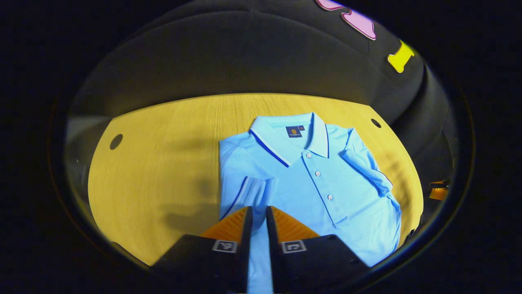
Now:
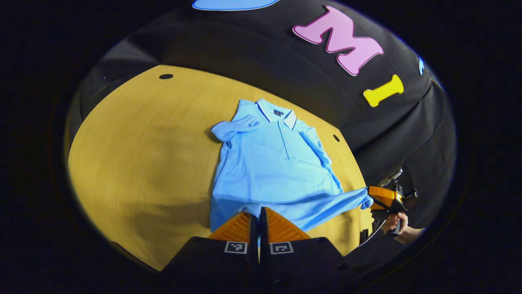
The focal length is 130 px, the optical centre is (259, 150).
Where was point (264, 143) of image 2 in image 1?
hidden
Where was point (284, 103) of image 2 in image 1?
[294, 101]
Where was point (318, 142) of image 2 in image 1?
[368, 154]
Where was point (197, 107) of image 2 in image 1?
[160, 195]
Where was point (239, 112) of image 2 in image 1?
[228, 174]
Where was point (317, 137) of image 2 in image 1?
[363, 145]
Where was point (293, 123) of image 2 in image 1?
[326, 141]
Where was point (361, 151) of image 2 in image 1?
[399, 126]
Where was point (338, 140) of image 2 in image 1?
[379, 125]
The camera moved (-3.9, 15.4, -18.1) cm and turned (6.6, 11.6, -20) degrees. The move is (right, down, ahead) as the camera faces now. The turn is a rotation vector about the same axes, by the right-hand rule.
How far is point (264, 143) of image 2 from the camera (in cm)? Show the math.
Match in image 1: hidden, so can't triangulate
Estimated depth ≈ 31.1 cm
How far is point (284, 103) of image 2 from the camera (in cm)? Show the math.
Match in image 1: (294, 101)
Lens distortion: too large to triangulate
Estimated depth ≈ 52.8 cm
